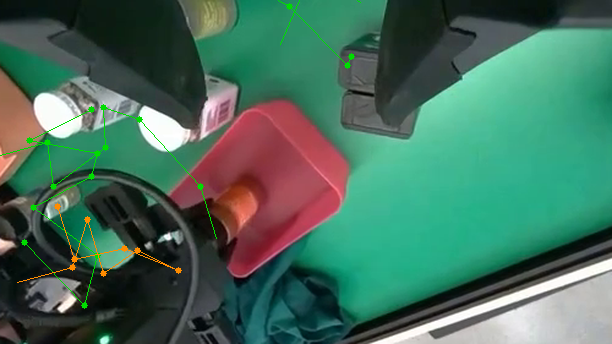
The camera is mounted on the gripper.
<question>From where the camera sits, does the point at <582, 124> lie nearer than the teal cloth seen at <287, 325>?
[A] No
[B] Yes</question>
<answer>B</answer>
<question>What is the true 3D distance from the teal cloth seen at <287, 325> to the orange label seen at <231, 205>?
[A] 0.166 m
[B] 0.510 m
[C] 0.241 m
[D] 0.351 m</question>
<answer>A</answer>
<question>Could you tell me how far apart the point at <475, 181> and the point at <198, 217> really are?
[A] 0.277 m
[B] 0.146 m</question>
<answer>A</answer>
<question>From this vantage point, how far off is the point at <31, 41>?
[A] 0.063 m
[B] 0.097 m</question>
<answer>A</answer>
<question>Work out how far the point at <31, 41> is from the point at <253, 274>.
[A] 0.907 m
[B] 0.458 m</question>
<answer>B</answer>
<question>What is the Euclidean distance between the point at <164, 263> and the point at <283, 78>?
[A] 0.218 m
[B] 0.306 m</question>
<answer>A</answer>
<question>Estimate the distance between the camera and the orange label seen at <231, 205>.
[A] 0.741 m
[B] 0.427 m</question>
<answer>B</answer>
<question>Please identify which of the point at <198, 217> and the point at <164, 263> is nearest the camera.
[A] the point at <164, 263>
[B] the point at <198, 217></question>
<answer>A</answer>
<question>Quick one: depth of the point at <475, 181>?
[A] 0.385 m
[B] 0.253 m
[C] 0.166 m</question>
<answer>A</answer>
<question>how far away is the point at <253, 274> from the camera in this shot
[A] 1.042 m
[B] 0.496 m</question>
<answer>B</answer>
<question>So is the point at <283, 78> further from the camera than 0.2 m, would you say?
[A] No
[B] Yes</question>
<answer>B</answer>
